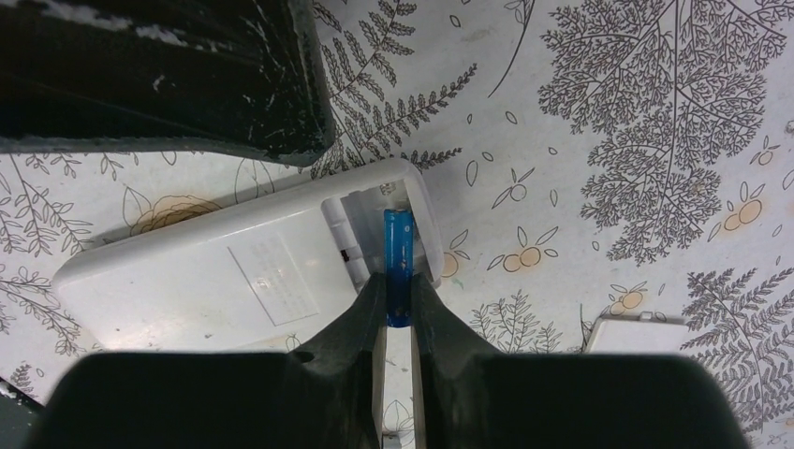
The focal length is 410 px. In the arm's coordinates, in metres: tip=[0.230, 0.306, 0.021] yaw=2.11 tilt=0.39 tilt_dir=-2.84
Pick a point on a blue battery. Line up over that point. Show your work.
Blue battery: pixel (398, 219)
Going straight down, the gripper lands at: (395, 255)
Gap right in the picture ≈ 0.001 m
Gap up in the picture ≈ 0.026 m
Picture right, in the arm's axes = (cos(yaw), sin(yaw)) = (cos(2.11), sin(2.11)) = (-0.513, 0.858)
Picture up, in the arm's axes = (-sin(yaw), cos(yaw)) = (-0.858, -0.513)
Move = gap right × picture right + gap up × picture up = 0.001 × (-0.513, 0.858) + 0.026 × (-0.858, -0.513) = (-0.023, -0.012) m
Target = tip + move = (0.230, 0.306) + (-0.023, -0.012) = (0.207, 0.294) m
Length of the move = √((-0.023)² + (-0.012)²) = 0.026 m
Already lined up (within 0.02 m)? 0.026 ≥ 0.02, so no
